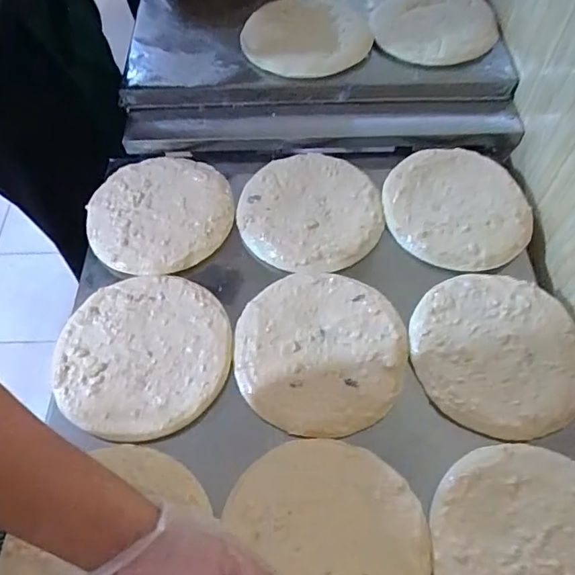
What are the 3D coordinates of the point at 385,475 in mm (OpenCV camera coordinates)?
(101, 193, 511)

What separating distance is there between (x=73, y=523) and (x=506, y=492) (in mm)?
402

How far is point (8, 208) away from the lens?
5.445ft

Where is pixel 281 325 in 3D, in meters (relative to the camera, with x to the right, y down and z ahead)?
(-0.007, 0.046, 0.597)

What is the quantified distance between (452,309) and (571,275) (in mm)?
160

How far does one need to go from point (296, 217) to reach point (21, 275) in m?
1.21

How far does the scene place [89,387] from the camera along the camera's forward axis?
566mm

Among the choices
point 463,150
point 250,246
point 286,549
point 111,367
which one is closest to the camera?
point 286,549

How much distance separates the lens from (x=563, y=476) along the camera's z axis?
0.51 metres

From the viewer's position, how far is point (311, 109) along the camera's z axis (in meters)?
0.79

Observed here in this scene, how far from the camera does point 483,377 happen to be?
562 mm

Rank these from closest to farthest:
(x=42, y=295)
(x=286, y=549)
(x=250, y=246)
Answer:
(x=286, y=549) < (x=250, y=246) < (x=42, y=295)

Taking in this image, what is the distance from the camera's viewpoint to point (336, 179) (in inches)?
28.45

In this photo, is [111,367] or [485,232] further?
[485,232]

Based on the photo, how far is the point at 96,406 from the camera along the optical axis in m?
0.56

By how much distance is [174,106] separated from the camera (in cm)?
76.6

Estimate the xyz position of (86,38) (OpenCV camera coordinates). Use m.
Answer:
(-0.277, -0.344, 0.687)

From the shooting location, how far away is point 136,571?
32.5 centimetres

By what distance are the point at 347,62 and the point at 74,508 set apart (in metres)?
0.74

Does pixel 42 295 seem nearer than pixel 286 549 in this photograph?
No

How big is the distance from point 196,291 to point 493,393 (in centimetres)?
36.8

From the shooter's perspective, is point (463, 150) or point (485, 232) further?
point (463, 150)

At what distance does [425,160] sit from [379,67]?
176 mm
